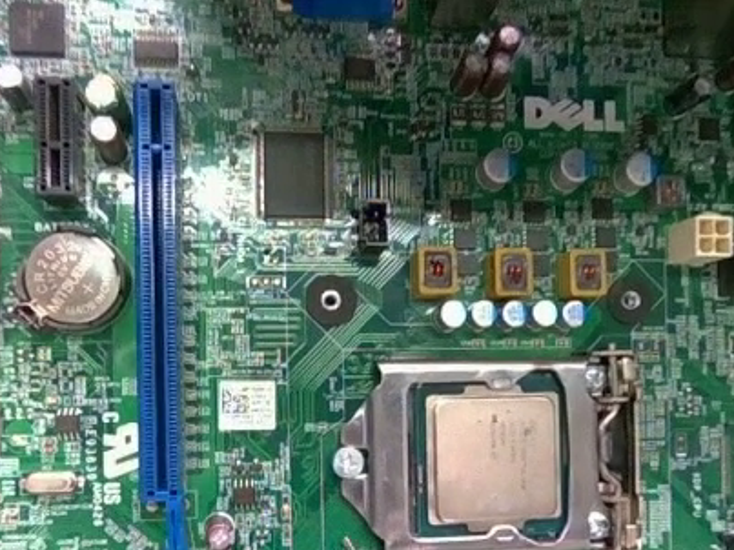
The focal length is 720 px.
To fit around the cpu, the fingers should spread three centimetres.
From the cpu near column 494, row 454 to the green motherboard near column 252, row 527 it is six centimetres.
